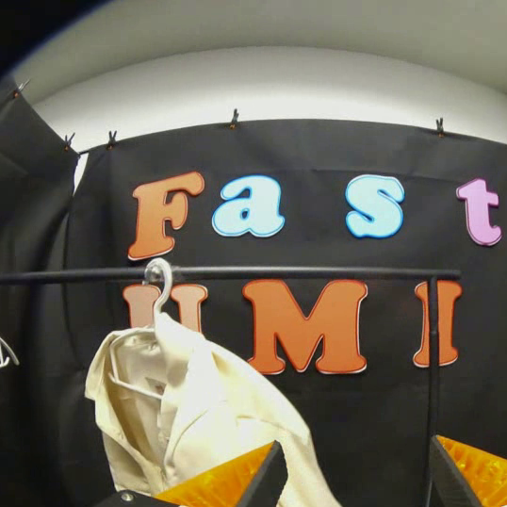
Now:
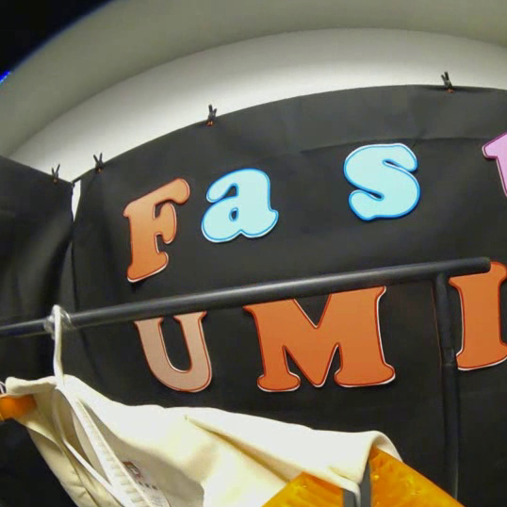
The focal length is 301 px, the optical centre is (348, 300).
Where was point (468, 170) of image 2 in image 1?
[443, 206]
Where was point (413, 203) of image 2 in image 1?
[396, 228]
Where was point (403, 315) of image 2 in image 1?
[378, 316]
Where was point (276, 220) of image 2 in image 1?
[282, 225]
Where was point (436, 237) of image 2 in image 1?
[410, 258]
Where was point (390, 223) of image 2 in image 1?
[376, 242]
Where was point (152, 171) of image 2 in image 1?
[168, 159]
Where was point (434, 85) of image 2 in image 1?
[429, 128]
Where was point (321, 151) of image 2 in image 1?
[329, 172]
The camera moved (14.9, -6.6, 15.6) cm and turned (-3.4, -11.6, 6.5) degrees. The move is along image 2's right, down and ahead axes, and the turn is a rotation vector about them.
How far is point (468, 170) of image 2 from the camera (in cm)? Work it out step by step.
In image 1: (443, 206)
Lens distortion: too large to triangulate
Depth ≈ 79.7 cm
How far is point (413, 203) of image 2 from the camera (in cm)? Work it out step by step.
In image 1: (396, 228)
Lens distortion: too large to triangulate
Depth ≈ 81.2 cm
